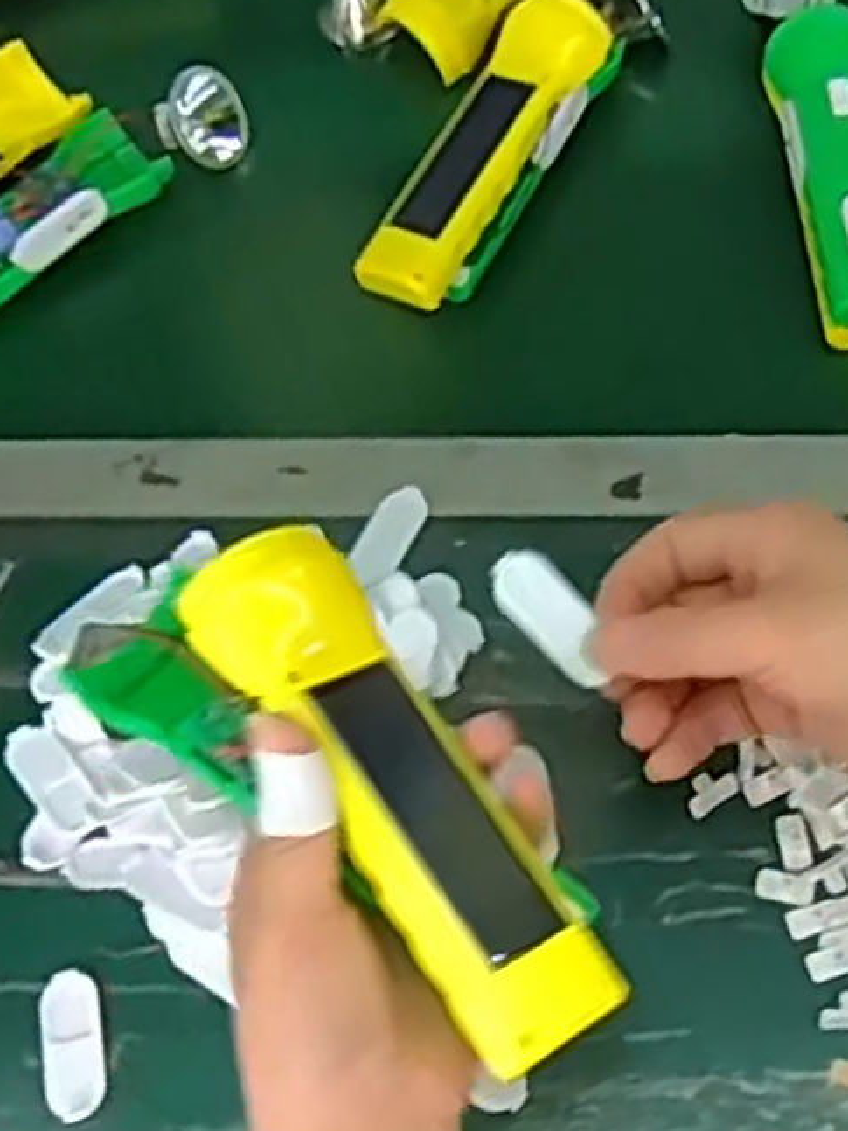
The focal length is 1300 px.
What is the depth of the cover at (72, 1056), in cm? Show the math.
Edges: (67, 969), (76, 1124)
True size ~ 5.4 cm
Apparent size = sqrt((76 - 67)**2 + (1124 - 969)**2) = 155 px
Distance = focal length * true size / apparent size = 1300 * 5.4 / 155 = 45.3 cm
